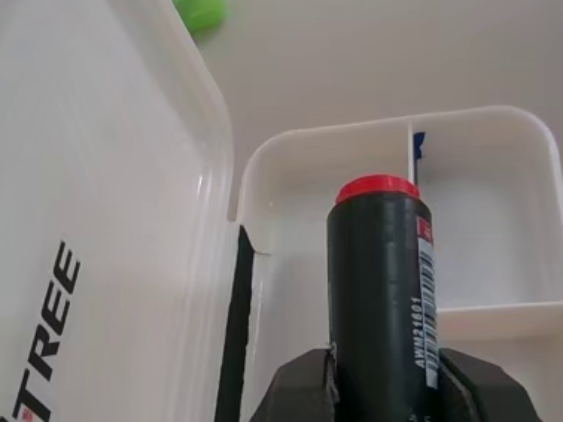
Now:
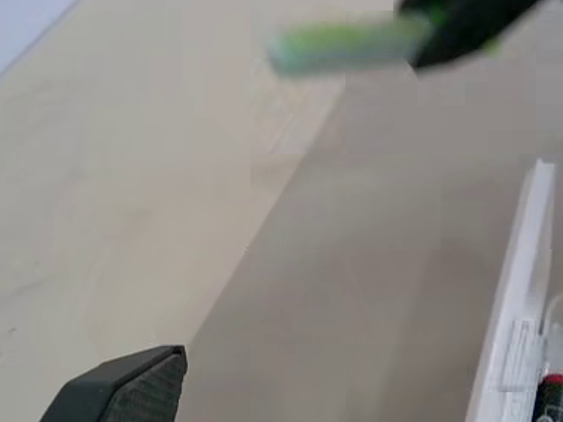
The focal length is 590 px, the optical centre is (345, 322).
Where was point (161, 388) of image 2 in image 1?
on the gripper
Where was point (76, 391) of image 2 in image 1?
on the gripper
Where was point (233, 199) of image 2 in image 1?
out of view
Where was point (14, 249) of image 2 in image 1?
out of view
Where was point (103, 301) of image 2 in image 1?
out of view
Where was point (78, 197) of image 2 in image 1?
out of view
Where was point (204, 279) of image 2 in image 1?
out of view
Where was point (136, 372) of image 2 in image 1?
on the gripper
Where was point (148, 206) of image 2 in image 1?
out of view
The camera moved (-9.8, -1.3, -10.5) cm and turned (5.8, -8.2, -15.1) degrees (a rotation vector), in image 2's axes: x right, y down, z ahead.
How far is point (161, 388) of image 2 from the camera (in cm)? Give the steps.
Same point in image 1: it moves with the camera, so can't triangulate
Depth: about 9.2 cm
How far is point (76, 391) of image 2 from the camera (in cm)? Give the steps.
Same point in image 1: it moves with the camera, so can't triangulate
Depth: about 7.5 cm
